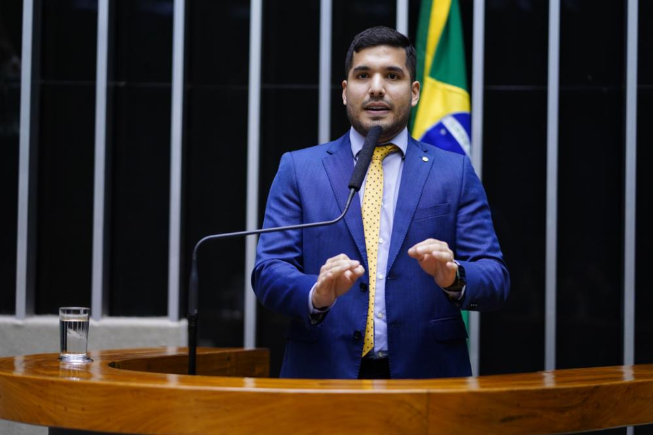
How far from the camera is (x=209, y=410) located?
9.99 feet

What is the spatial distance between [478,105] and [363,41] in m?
3.56

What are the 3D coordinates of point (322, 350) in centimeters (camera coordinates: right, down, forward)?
(-1, 37, 433)

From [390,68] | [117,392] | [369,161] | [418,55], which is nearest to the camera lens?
[117,392]

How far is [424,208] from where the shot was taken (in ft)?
14.8

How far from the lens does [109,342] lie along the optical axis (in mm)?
8273

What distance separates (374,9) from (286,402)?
19.1 feet

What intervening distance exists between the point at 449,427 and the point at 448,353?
4.41 ft

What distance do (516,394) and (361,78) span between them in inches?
68.0

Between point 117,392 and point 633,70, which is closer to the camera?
point 117,392

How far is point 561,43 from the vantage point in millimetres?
8578

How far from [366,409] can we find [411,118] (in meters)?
5.10

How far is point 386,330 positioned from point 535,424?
1.17m

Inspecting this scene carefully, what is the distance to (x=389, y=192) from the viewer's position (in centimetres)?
458

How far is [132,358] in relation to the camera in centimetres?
479

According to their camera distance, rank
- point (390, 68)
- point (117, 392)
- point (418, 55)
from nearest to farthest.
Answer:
point (117, 392)
point (390, 68)
point (418, 55)

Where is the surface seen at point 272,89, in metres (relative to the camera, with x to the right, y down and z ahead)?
(-0.30, -0.71, 8.64)

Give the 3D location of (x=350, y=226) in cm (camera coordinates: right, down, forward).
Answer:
(7, 3, 441)

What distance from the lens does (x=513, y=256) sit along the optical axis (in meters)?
8.51

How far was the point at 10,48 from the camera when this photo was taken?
28.2ft

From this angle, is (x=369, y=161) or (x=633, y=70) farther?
(x=633, y=70)

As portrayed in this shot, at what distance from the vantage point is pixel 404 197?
14.8 feet
